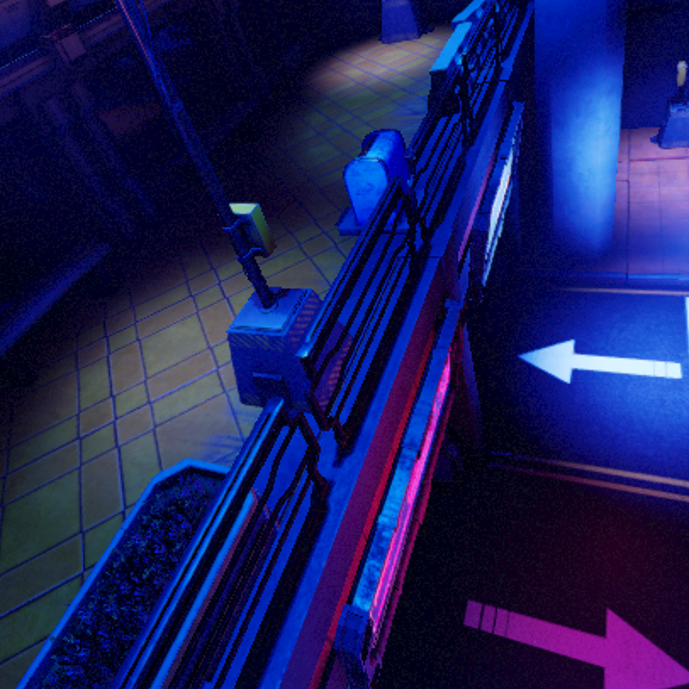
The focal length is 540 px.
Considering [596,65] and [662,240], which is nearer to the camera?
[596,65]

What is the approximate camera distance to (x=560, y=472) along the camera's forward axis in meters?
9.45

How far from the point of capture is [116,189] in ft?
31.1

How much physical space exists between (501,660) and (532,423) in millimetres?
3973

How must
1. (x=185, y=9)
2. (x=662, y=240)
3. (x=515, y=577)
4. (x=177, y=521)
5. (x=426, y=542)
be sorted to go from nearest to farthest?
(x=177, y=521)
(x=515, y=577)
(x=426, y=542)
(x=185, y=9)
(x=662, y=240)

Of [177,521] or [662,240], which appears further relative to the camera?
[662,240]

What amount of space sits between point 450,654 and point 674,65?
15531 millimetres

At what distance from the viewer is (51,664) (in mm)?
3980

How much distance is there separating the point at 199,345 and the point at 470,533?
5.41m

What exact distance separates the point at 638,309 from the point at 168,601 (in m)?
11.2

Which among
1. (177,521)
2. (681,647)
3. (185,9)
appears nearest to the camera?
(177,521)

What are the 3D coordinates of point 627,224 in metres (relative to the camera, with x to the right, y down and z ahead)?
(6.91, -2.97, 12.98)

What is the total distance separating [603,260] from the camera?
1237cm

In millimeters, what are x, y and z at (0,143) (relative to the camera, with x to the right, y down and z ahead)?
(-5158, -3049, 8000)

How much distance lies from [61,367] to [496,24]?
9.39 metres

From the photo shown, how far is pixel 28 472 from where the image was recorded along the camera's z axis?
640cm

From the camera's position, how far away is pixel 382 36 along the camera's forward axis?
13.9 metres

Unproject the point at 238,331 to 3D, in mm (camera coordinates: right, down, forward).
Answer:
(-1071, -154, 5520)

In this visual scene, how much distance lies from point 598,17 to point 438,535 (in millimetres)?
9344

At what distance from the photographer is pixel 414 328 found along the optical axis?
231 inches

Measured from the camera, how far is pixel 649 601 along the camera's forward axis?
7.85 m

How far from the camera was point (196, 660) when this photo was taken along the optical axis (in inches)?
154

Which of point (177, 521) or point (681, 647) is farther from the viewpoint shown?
point (681, 647)
